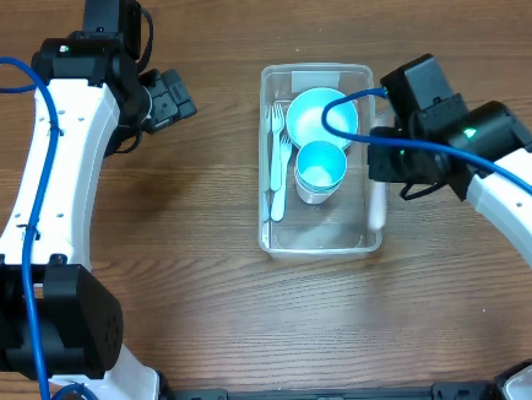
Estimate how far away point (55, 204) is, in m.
0.451
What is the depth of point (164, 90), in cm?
70.8
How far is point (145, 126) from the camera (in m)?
0.702
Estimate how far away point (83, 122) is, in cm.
49.0
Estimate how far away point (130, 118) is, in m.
0.657
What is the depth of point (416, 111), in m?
0.573
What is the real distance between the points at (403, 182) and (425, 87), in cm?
16.0
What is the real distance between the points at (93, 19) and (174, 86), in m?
0.158
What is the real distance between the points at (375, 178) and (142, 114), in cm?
28.8
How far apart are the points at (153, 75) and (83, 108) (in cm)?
22.6
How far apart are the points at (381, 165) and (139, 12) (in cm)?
33.0
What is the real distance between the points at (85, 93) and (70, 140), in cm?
4.8
